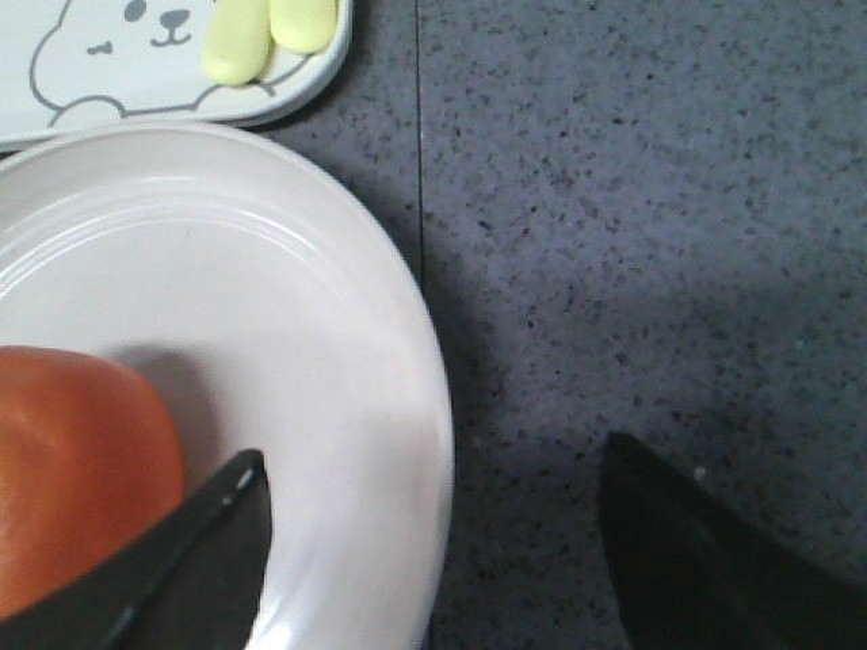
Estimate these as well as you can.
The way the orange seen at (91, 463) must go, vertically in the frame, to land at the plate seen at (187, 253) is up.
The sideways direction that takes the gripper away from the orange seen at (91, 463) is right.
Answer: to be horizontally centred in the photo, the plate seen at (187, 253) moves right.
